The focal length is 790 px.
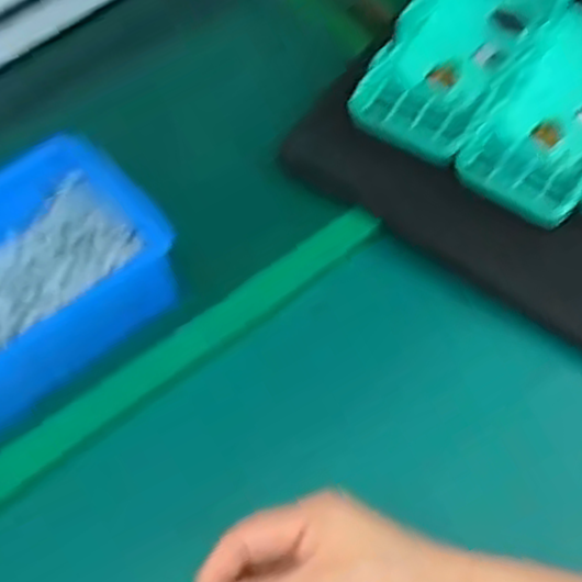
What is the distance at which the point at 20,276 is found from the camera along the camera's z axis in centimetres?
47.1

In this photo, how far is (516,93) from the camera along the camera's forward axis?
50.3 centimetres

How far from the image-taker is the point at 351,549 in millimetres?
333

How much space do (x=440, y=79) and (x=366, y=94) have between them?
5.2 cm

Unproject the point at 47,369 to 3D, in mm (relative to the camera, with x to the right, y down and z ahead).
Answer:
(-123, 43, 438)

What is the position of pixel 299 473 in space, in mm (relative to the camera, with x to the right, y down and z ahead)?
(6, 128, 547)

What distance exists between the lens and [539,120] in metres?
0.501

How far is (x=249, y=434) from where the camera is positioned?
0.544 m

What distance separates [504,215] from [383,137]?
0.087 metres

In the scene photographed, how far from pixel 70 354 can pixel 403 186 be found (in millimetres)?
217

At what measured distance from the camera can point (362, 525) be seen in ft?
1.121

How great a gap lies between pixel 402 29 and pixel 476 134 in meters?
0.092

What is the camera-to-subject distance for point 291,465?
55.2 centimetres

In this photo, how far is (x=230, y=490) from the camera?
0.573 m

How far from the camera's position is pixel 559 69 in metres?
0.508

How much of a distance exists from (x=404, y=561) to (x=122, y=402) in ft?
0.773

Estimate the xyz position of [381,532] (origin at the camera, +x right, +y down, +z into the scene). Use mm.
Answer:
(40, 108, 341)
